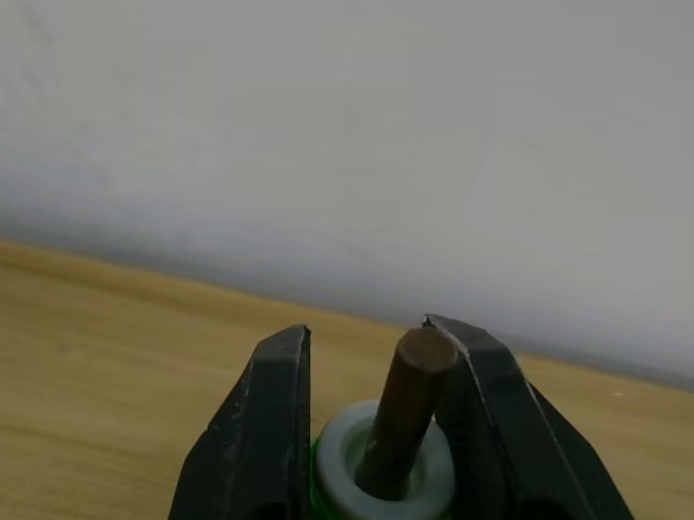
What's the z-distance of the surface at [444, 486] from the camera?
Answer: 7.6 centimetres.
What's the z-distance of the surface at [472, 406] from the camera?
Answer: 7.3 centimetres.
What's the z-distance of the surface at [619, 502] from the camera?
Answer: 6.2 centimetres.
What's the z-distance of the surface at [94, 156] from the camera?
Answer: 30.5 centimetres.
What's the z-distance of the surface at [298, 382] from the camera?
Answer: 6.9 centimetres.
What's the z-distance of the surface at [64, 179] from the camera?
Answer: 31.2 centimetres.
